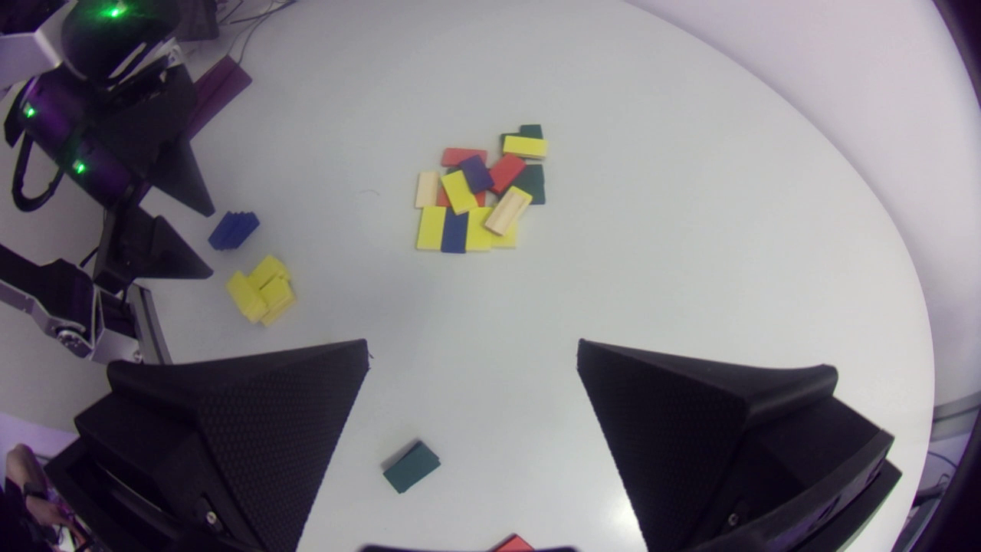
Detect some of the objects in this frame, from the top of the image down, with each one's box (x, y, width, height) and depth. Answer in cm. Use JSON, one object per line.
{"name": "yellow block", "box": [502, 136, 46, 23], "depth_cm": 32.3}
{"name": "red block", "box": [490, 153, 36, 43], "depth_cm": 31.6}
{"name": "blue block", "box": [459, 156, 35, 38], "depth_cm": 30.8}
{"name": "green block", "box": [511, 164, 35, 41], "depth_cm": 31.4}
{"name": "yellow block", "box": [441, 170, 37, 45], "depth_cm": 31.2}
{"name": "yellow block", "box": [415, 171, 25, 37], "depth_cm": 32.6}
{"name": "yellow block", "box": [416, 206, 31, 45], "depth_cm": 30.7}
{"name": "yellow block", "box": [465, 207, 29, 44], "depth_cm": 29.6}
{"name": "blue block", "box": [441, 209, 27, 45], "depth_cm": 29.9}
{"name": "blue block", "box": [208, 212, 52, 39], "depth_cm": 30.6}
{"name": "yellow block", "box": [490, 221, 28, 27], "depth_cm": 29.4}
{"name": "yellow block", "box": [248, 255, 43, 34], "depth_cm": 28.6}
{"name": "yellow block", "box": [225, 271, 44, 53], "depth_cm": 25.8}
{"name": "yellow block", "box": [260, 278, 36, 49], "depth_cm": 27.8}
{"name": "green block", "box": [384, 442, 56, 52], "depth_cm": 22.6}

